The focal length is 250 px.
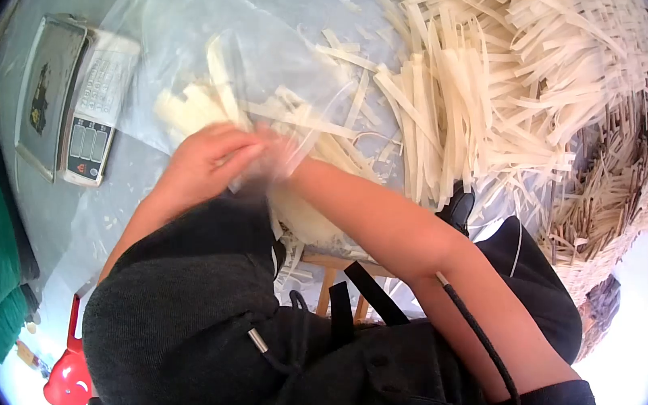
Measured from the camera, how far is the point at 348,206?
266 mm

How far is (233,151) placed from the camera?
0.252 meters

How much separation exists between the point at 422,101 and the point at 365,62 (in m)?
0.132

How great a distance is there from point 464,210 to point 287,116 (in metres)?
0.460

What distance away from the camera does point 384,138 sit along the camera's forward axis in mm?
473

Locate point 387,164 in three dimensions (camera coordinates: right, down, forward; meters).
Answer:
(0.135, -0.081, 0.508)

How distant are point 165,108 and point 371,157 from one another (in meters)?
0.396

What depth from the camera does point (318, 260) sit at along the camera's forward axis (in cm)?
56.7

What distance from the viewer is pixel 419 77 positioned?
1.298 ft

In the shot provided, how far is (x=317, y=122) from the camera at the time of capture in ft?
1.365

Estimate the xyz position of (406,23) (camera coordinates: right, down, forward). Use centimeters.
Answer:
(15.5, -34.2, 36.1)

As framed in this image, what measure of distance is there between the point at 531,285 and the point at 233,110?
56.6 centimetres

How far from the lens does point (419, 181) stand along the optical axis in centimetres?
50.4

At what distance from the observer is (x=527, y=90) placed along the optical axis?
0.370 metres

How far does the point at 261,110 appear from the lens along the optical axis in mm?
399

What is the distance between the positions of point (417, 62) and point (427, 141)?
0.539 feet

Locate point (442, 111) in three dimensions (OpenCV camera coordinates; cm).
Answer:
(24.2, -18.8, 44.2)
